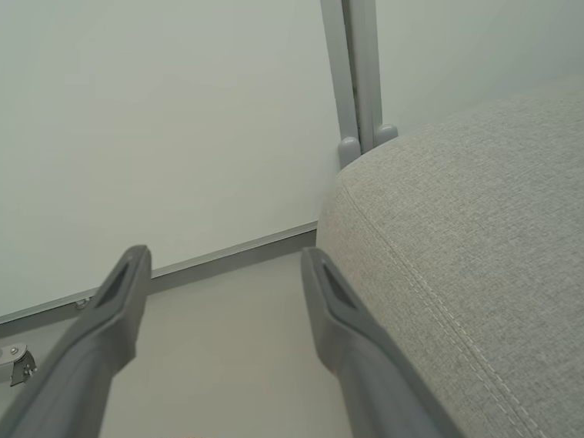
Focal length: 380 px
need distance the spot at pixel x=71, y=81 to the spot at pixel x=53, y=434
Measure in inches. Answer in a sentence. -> The vector from the spot at pixel x=71, y=81 to the spot at pixel x=53, y=434 has a length of 26.7 in.
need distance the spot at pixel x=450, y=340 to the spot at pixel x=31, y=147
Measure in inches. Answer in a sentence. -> The vector from the spot at pixel x=450, y=340 to the spot at pixel x=31, y=147 has a length of 27.7 in.
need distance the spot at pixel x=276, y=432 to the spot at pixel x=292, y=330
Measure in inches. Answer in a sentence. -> The vector from the spot at pixel x=276, y=432 to the spot at pixel x=292, y=330 has a length of 7.9 in.
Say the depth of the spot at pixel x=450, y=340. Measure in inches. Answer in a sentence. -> The range from the camera to the spot at pixel x=450, y=340 is 10.3 in.
